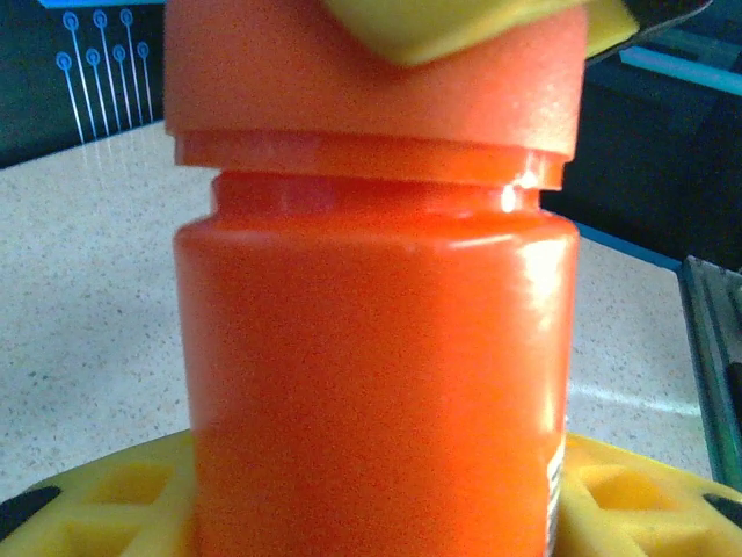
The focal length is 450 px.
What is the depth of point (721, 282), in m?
0.563
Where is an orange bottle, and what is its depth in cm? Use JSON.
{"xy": [377, 272], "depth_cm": 4.3}
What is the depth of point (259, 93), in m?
0.044
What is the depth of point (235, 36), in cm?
4.4
